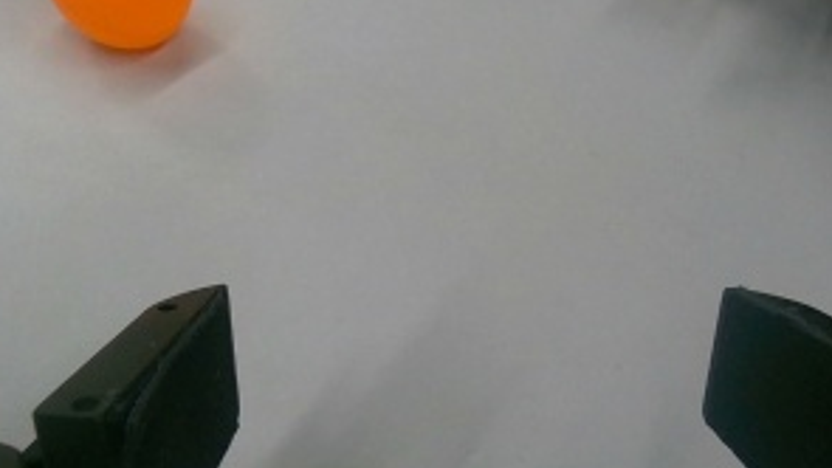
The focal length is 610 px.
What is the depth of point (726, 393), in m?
0.10
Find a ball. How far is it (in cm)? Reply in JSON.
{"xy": [117, 7], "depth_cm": 16.5}
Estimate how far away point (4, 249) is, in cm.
14.7
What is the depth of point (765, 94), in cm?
24.5
